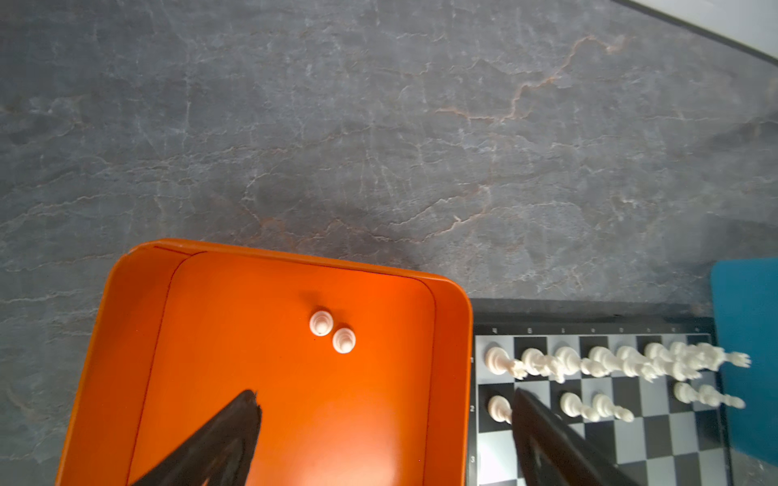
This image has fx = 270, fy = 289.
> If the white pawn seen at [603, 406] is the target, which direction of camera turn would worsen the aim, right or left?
left
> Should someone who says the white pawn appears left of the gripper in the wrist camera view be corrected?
yes
